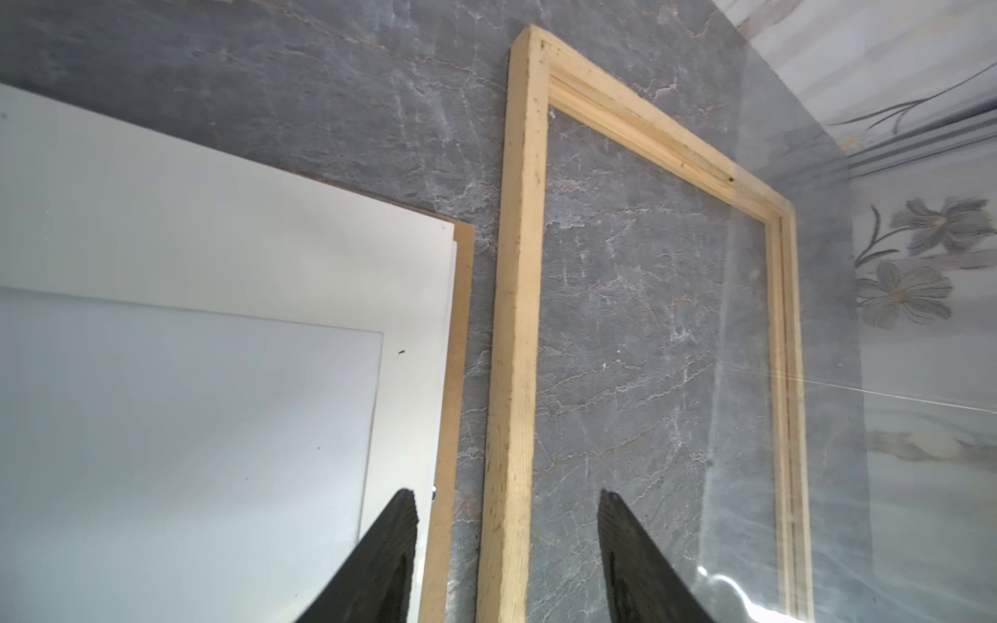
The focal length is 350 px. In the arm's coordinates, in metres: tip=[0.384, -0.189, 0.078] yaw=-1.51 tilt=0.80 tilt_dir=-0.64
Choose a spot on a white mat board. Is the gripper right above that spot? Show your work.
White mat board: at (271, 216)
Going straight down, the gripper lands at: (422, 452)
Error right in the image ≈ -0.058 m
Error up in the image ≈ 0.086 m
Image right, in the arm's axes = (cos(yaw), sin(yaw)) = (cos(-1.51), sin(-1.51)) = (0.061, -0.998)
Image up, in the arm's axes = (-sin(yaw), cos(yaw)) = (0.998, 0.061)
Move = error right × image right + error up × image up = -0.058 × (0.061, -0.998) + 0.086 × (0.998, 0.061) = (0.082, 0.063) m
Target = tip + move = (0.384, -0.189) + (0.082, 0.063) = (0.466, -0.126) m
Length of the move = √(0.082² + 0.063²) = 0.103 m
Lined up (within 0.02 m)? 0.103 ≥ 0.02, so no
